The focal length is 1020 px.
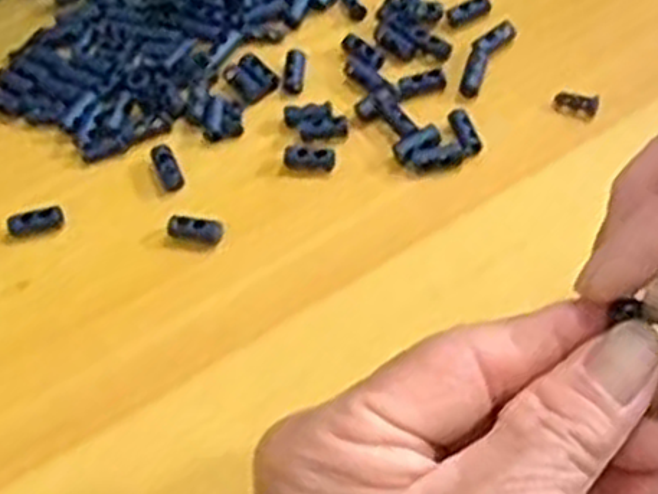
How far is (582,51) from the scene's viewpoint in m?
0.395

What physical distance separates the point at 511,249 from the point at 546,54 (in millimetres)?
90

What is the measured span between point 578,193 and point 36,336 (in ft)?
0.638

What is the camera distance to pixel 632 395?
8.33 inches

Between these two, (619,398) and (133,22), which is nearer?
(619,398)

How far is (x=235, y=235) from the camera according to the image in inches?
14.54

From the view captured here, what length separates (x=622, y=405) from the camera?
8.34 inches

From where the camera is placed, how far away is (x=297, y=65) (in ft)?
1.330

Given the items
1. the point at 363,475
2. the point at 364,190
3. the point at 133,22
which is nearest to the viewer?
the point at 363,475

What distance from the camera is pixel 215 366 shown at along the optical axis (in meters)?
0.341

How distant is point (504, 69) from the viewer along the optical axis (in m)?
0.394

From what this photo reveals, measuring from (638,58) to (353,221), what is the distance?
0.131 meters

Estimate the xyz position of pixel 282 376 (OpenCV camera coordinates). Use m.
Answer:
(-0.014, 0.042, 0.336)

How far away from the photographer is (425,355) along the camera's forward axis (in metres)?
0.221

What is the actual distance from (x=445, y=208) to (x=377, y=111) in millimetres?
51

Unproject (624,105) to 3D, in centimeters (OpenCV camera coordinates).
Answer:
(11.2, -5.4, 37.6)

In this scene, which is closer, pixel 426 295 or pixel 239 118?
pixel 426 295

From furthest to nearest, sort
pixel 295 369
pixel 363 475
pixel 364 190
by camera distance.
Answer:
pixel 364 190, pixel 295 369, pixel 363 475

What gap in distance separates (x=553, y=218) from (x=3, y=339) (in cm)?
19.4

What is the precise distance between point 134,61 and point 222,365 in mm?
143

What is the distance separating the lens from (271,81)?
40.6 centimetres

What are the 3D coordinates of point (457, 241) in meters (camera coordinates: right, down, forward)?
(0.045, -0.002, 0.357)

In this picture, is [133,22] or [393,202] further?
[133,22]
